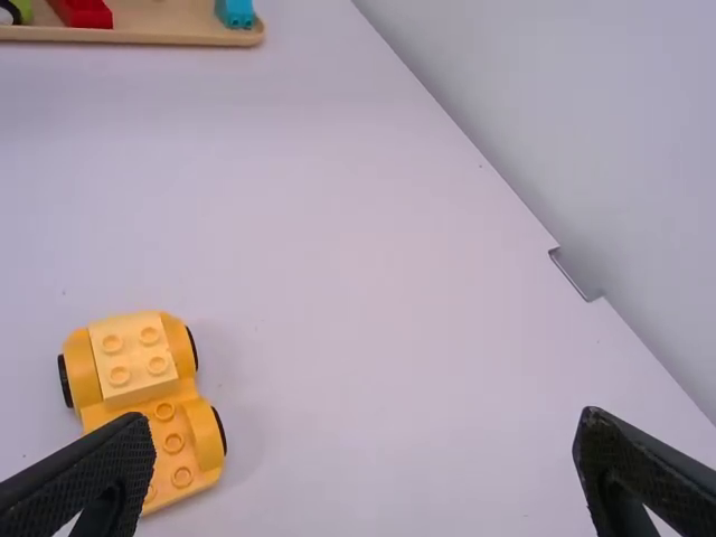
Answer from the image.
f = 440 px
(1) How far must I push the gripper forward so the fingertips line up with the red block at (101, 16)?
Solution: around 357mm
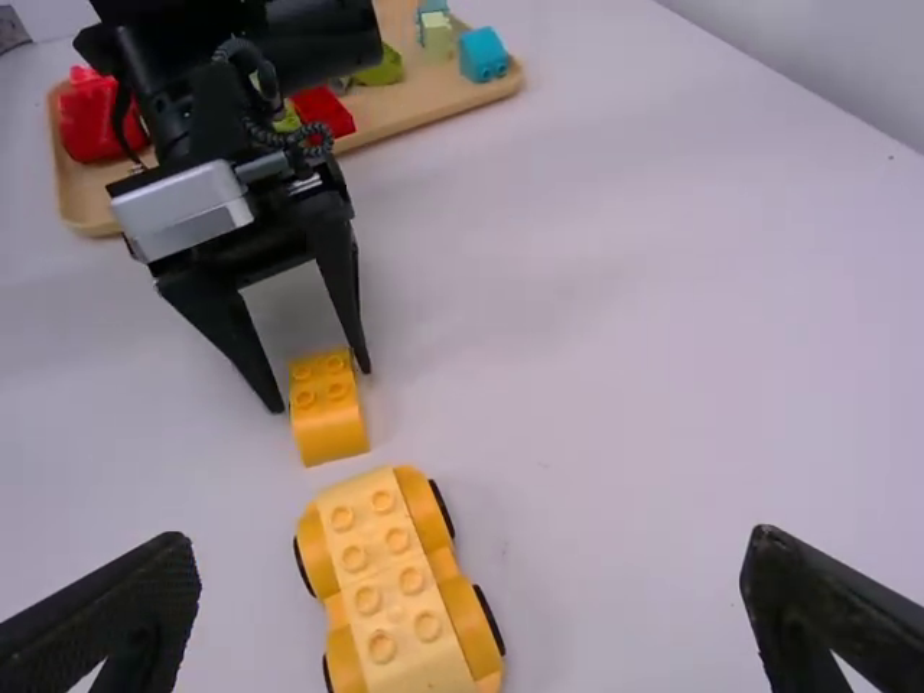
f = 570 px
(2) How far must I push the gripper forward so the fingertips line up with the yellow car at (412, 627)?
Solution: around 58mm
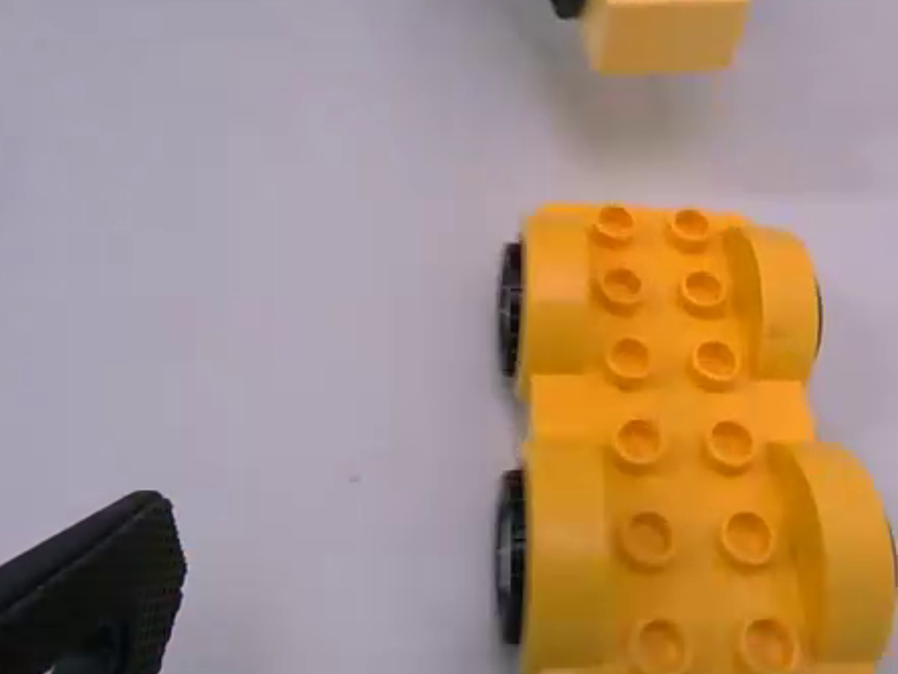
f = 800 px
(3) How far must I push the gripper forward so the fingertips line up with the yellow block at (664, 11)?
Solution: around 102mm
